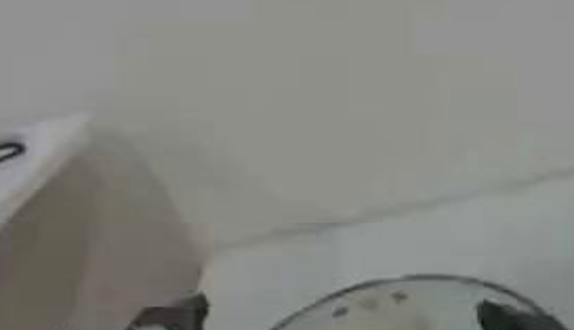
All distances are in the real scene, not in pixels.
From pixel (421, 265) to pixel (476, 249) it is 5.5 centimetres.
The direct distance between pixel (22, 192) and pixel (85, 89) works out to 21.1 centimetres.
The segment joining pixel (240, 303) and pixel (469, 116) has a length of 30.7 centimetres.
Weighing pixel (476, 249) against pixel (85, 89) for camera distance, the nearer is pixel (476, 249).
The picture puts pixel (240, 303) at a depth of 71.3 centimetres.
